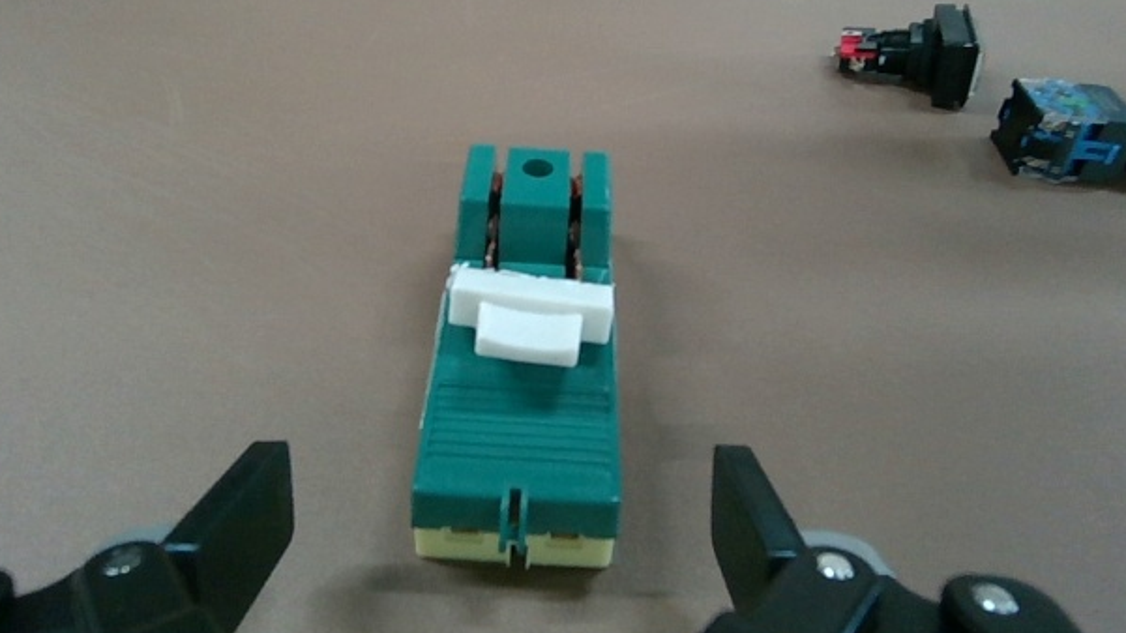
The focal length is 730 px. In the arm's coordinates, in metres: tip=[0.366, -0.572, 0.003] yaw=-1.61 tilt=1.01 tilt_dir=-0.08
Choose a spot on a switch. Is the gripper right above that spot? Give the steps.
Switch: at (523, 411)
Going straight down, the gripper lands at: (501, 486)
Offset right in the picture ≈ 0.005 m
Offset up in the picture ≈ 0.007 m
Picture right, in the arm's axes = (cos(yaw), sin(yaw)) = (cos(-1.61), sin(-1.61)) = (-0.039, -0.999)
Picture up, in the arm's axes = (-sin(yaw), cos(yaw)) = (0.999, -0.039)
Move = offset right × picture right + offset up × picture up = 0.005 × (-0.039, -0.999) + 0.007 × (0.999, -0.039) = (0.007, -0.005) m
Goal = tip + move = (0.366, -0.572) + (0.007, -0.005) = (0.373, -0.577) m
Length of the move = √(0.007² + (-0.005)²) = 0.009 m
Lined up (within 0.02 m)? 0.009 < 0.02, so yes
